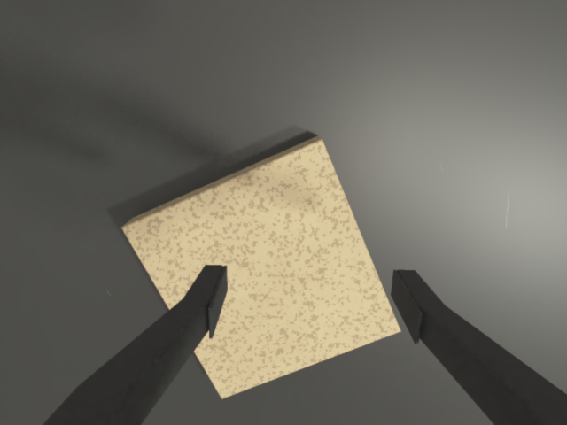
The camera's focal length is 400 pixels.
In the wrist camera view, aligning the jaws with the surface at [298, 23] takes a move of 4 millimetres to the left and 113 millimetres up.
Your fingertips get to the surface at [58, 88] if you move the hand 153 millimetres to the left, 76 millimetres up and 111 millimetres forward.
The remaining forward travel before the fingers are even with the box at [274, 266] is 92 millimetres.
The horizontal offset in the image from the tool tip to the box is 18 millimetres to the left.
